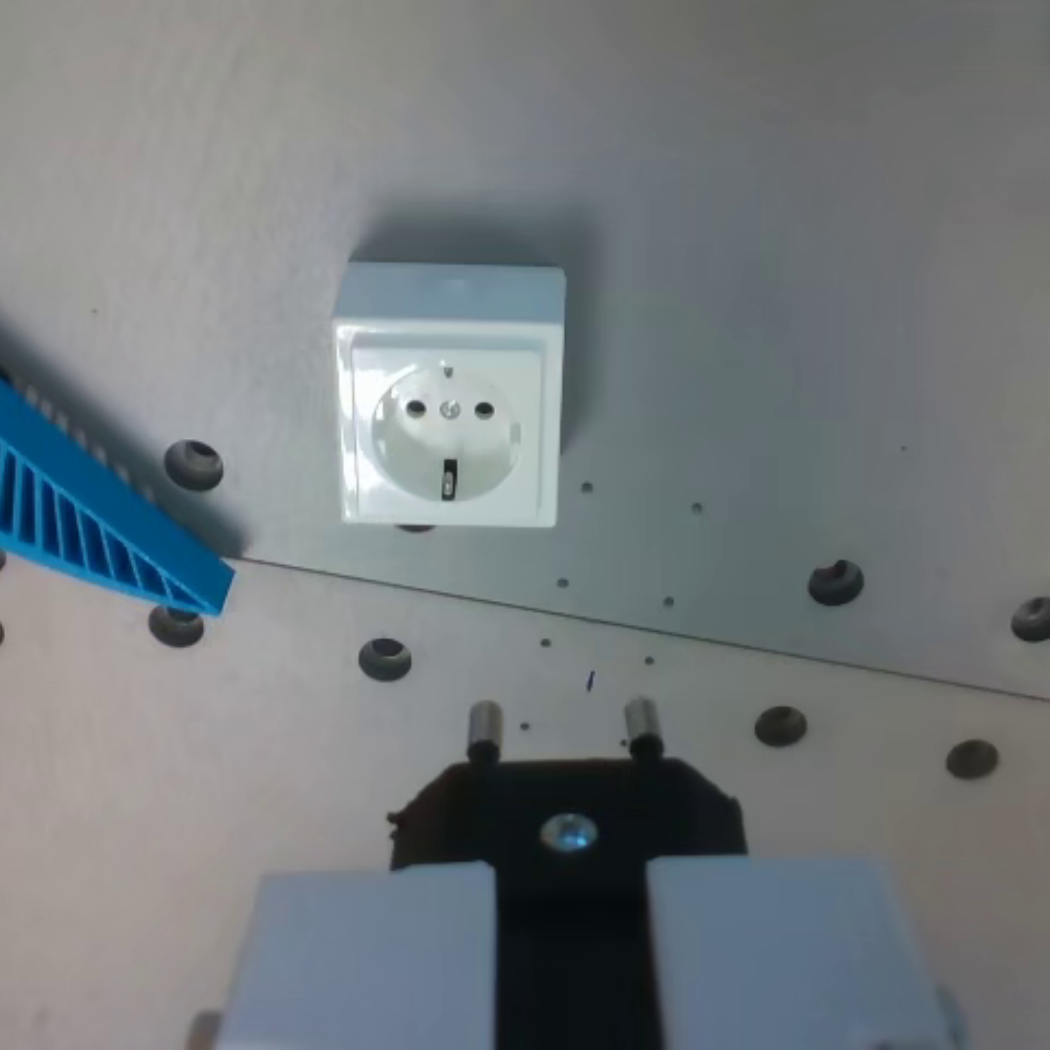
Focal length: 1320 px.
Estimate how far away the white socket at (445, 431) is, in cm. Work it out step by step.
True size: about 7.0 cm
Edges: (443, 523), (450, 267)
Apparent size = sqrt((450 - 443)^2 + (523 - 267)^2) = 256 px
Depth = focal length * true size / apparent size = 1320 * 7.0 / 256 = 36.1 cm
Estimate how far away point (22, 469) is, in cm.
37.4
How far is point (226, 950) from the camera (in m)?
0.510
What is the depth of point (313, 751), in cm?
46.3
